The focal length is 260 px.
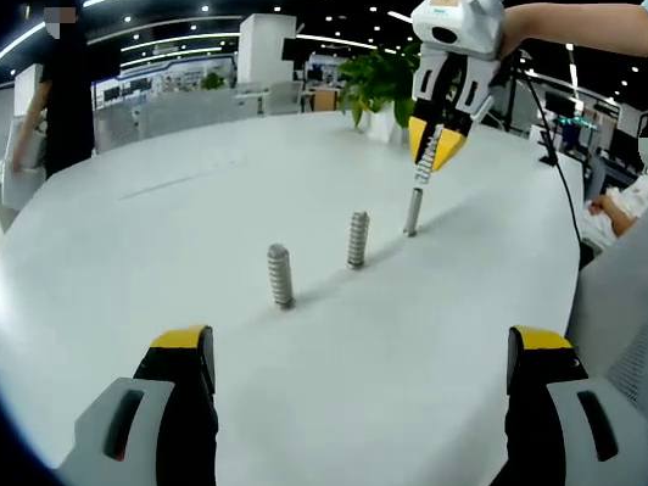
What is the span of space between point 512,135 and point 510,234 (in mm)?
1421

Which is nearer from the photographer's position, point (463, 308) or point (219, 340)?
point (219, 340)

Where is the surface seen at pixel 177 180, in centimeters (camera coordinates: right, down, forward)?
(-28.4, -11.0, 42.6)

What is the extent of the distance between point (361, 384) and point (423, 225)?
0.22 metres

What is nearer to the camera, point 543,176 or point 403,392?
point 403,392

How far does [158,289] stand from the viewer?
0.21m

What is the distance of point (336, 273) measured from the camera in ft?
0.80

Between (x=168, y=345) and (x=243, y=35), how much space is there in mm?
5487

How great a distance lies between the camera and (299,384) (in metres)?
0.15

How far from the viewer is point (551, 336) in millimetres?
69

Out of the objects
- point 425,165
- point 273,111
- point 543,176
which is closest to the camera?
point 425,165

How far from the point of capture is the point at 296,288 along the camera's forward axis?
225 millimetres

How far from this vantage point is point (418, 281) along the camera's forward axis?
0.754 ft

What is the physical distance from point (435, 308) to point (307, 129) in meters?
0.74

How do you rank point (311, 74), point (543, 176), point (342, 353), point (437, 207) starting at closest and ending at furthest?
point (342, 353), point (437, 207), point (543, 176), point (311, 74)

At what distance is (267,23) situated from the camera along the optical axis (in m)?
3.40

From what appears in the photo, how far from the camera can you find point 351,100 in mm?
671

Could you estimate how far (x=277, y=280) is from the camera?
185mm

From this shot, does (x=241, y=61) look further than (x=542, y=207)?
Yes

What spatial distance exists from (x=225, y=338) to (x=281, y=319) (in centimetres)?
4.8

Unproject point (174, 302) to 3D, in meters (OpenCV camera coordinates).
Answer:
(-0.136, 0.056, 0.202)

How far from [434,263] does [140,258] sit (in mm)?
329

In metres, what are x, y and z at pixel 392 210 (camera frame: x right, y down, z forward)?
(0.094, -0.045, 0.344)
